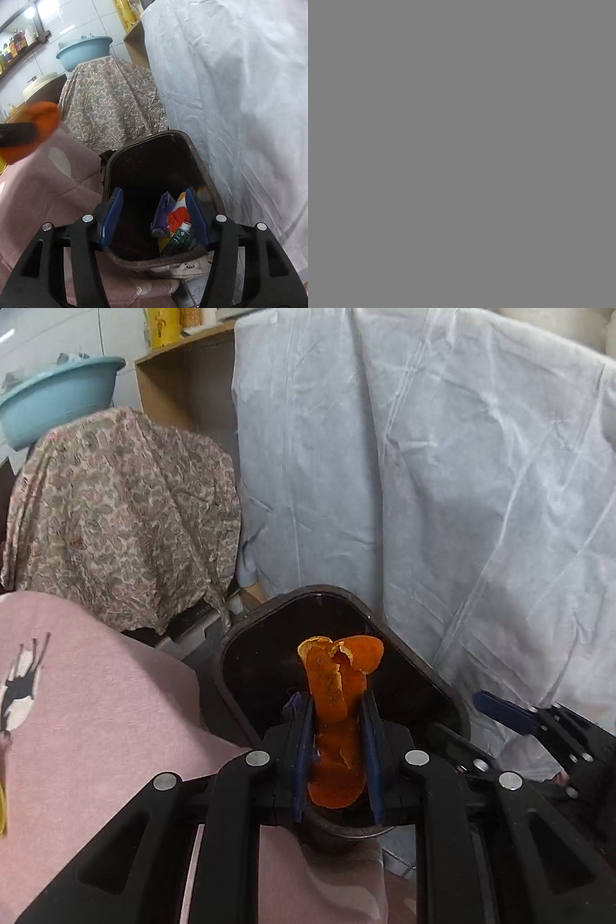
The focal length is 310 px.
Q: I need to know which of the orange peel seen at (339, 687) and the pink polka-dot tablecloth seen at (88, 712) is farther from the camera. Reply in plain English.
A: Depth comparison of the orange peel seen at (339, 687) and the pink polka-dot tablecloth seen at (88, 712): the farther is the pink polka-dot tablecloth.
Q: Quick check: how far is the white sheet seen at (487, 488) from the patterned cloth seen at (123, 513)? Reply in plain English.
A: distance from the white sheet seen at (487, 488) to the patterned cloth seen at (123, 513) is roughly 24.5 in
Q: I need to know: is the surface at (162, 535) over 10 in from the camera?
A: yes
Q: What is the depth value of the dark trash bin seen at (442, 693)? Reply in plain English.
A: Judging by eye, the dark trash bin seen at (442, 693) is 12.3 in from the camera.
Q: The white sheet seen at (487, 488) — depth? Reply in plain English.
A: The estimated depth of the white sheet seen at (487, 488) from the camera is 8.9 in.
